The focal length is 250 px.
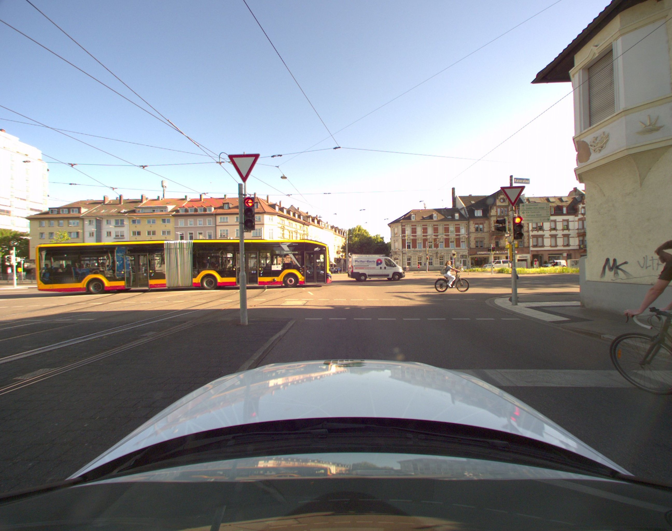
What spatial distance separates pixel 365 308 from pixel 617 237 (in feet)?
23.5

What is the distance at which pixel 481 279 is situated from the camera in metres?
21.6

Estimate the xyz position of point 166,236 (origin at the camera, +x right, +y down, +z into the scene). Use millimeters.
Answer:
(-40556, -6404, 58400)

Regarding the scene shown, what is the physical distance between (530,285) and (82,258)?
29.6 meters

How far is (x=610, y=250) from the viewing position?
271 inches

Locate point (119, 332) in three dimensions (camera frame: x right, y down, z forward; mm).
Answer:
(-5024, 1536, 5720)

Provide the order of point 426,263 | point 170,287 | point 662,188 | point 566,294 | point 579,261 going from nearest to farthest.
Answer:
point 662,188, point 579,261, point 566,294, point 170,287, point 426,263

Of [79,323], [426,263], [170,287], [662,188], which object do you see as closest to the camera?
[662,188]

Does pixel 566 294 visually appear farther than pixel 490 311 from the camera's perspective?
Yes

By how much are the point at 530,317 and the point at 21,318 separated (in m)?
15.3

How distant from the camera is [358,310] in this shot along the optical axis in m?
8.32

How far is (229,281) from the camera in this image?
641 inches

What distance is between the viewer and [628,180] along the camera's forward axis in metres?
6.34

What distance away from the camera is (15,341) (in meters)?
5.07

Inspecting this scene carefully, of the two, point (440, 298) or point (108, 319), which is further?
point (440, 298)

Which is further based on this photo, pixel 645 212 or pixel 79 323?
pixel 79 323

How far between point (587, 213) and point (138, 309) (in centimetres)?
1491

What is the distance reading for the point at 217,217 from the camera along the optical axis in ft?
191

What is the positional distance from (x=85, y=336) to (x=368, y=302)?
26.3 ft

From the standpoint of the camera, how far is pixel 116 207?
6147 cm

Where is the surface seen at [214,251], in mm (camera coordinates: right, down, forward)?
(-8143, -799, 16206)

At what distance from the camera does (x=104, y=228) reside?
58654mm

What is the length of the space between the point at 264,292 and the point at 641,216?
14.5m
